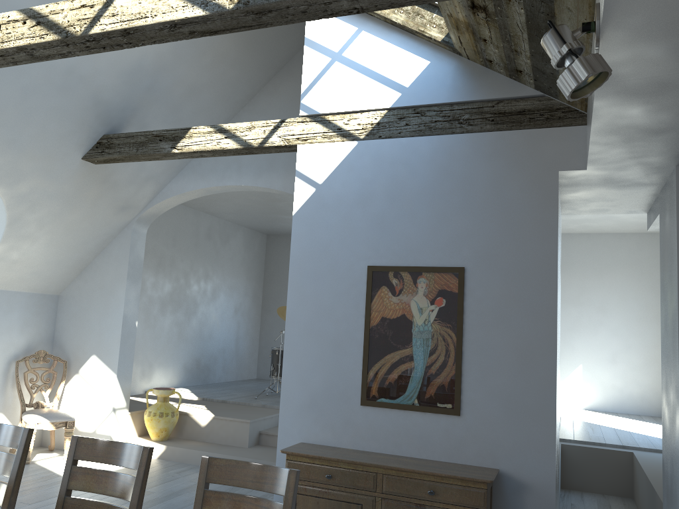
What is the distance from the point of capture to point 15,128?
503 centimetres

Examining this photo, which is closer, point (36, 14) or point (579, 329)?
point (36, 14)

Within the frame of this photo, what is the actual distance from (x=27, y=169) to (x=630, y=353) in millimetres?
8935

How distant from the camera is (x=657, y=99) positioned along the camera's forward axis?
2824 mm

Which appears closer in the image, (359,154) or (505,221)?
(505,221)

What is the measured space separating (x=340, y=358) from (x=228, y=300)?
264 inches

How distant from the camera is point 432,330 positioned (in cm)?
426

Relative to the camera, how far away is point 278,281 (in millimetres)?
11986

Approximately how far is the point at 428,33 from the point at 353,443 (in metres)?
3.14

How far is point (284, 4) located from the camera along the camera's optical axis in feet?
9.13

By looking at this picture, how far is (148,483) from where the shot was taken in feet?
18.7

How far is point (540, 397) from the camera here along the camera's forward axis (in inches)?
155

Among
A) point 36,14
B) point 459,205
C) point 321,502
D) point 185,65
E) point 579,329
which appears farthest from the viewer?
point 579,329

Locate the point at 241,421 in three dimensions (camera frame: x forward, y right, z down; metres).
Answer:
(6.92, -1.16, 1.97)

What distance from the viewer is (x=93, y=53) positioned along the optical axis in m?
3.41

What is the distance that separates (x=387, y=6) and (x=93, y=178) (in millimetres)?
4338

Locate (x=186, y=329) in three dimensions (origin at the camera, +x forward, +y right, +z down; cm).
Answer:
(970, -252, 124)

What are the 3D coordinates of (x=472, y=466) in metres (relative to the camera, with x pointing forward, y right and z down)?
(4.01, 0.91, 1.45)

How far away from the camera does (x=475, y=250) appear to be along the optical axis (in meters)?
4.23

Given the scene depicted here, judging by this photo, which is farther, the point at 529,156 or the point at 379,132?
the point at 379,132

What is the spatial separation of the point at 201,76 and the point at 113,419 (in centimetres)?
395

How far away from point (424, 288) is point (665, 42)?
7.86ft

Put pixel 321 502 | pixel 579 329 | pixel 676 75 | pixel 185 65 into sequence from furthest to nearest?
pixel 579 329, pixel 185 65, pixel 321 502, pixel 676 75
